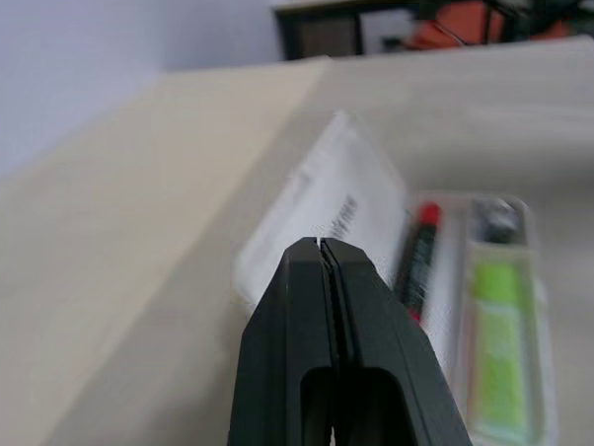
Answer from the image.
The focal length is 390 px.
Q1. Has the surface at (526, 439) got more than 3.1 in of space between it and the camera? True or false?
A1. true

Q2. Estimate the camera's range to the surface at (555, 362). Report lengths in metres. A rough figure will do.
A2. ~0.19 m

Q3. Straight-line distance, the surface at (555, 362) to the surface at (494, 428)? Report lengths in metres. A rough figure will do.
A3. ~0.05 m

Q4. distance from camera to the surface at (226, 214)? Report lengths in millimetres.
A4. ~347 mm

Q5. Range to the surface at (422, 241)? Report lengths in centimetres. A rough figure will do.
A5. ~25 cm

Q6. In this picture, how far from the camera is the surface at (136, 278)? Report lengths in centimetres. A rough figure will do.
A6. ~29 cm

